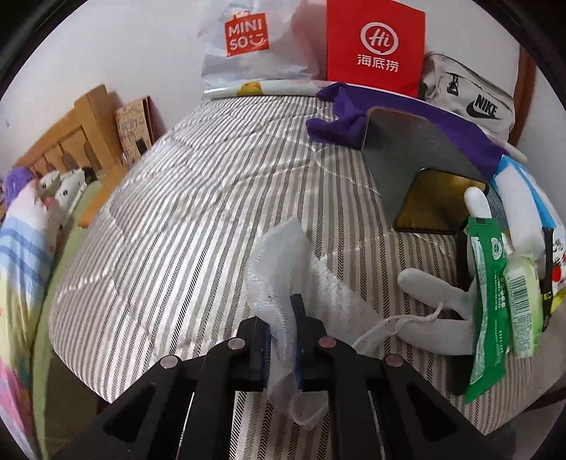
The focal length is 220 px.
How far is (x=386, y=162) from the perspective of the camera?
0.508 ft

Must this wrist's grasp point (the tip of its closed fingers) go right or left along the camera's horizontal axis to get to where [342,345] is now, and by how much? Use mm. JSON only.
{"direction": "right", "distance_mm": 24}

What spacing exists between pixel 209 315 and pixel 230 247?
0.051 m

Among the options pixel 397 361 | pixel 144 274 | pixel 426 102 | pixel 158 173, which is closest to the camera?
pixel 397 361

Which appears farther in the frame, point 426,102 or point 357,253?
point 426,102

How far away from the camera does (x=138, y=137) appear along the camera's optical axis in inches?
21.98

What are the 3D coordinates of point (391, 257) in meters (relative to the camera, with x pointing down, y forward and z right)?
(0.008, 0.142, 0.080)

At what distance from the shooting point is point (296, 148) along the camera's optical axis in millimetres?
230

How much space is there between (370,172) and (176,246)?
7.68 inches

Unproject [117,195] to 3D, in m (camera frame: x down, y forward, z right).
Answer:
(-0.060, 0.204, -0.195)

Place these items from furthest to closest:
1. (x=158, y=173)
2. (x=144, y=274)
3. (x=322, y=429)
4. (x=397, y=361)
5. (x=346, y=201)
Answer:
(x=158, y=173) → (x=346, y=201) → (x=144, y=274) → (x=322, y=429) → (x=397, y=361)

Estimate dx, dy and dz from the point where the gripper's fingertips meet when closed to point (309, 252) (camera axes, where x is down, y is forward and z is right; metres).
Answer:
(-0.030, 0.016, 0.020)

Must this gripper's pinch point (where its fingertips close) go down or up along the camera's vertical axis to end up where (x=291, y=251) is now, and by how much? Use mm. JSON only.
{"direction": "up", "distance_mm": 31}

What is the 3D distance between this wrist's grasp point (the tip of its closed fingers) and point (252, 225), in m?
0.063

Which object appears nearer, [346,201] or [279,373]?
[279,373]

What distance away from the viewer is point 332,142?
0.232 m

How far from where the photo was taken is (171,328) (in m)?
0.118

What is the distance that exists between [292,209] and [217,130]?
0.202 meters

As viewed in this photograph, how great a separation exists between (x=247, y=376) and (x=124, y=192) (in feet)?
0.817

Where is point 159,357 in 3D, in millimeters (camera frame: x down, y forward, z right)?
(69, 106, -74)

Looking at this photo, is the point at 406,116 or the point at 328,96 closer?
the point at 406,116

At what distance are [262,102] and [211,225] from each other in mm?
312

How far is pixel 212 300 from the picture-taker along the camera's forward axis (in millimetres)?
129

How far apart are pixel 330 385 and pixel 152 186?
241mm

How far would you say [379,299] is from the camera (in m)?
0.125

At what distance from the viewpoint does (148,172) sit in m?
0.226

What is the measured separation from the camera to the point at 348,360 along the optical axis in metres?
0.065
